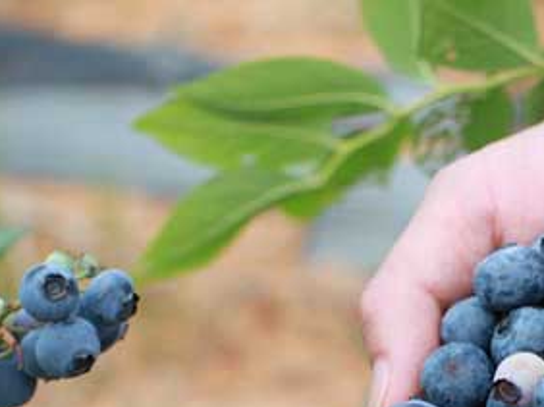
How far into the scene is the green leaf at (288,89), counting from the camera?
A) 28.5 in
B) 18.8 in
B) 18.8 in
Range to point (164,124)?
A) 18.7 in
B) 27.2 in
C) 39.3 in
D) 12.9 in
A) 18.7 in
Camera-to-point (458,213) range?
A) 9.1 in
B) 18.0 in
B) 18.0 in
